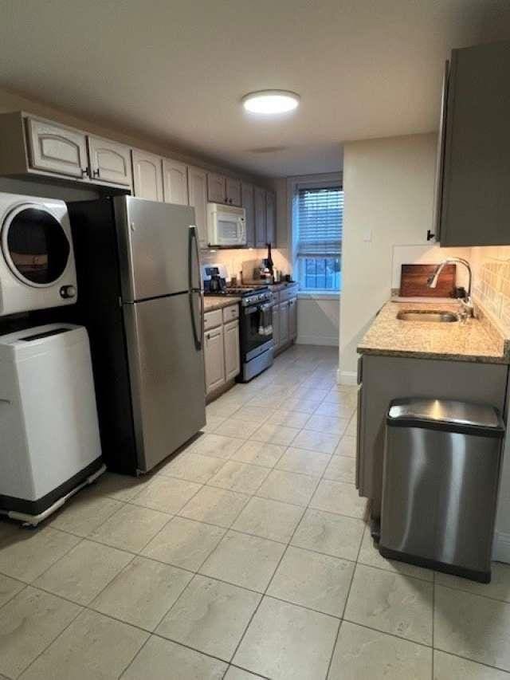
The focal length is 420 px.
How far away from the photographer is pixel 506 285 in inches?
80.4

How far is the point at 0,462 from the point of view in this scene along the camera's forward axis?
215cm

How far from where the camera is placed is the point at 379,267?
4.02m

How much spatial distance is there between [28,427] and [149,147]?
8.52ft

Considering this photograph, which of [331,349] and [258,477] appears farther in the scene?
[331,349]

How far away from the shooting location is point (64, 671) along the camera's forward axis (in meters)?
1.42

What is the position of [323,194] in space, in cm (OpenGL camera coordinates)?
(93, 196, -574)

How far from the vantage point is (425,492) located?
1743 mm

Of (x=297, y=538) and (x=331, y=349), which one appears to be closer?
(x=297, y=538)

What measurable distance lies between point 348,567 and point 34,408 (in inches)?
64.9

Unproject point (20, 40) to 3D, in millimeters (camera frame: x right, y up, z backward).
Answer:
(-1039, 1326, -1880)

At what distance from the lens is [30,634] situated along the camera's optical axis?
61.2 inches

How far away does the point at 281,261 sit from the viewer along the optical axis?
607 cm

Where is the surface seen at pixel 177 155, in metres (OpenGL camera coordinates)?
(-0.73, 1.75, -4.01)

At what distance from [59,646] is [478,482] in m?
1.66

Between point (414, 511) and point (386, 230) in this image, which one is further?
point (386, 230)

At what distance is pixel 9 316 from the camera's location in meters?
2.52

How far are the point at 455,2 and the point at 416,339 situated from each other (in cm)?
140

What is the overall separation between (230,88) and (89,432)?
7.14 feet

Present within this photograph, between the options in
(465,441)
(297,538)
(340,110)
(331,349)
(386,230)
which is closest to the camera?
(465,441)

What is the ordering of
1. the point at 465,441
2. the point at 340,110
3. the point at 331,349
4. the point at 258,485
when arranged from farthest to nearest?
the point at 331,349 → the point at 340,110 → the point at 258,485 → the point at 465,441

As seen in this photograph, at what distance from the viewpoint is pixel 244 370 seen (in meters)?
4.38

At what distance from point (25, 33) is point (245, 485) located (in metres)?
2.46
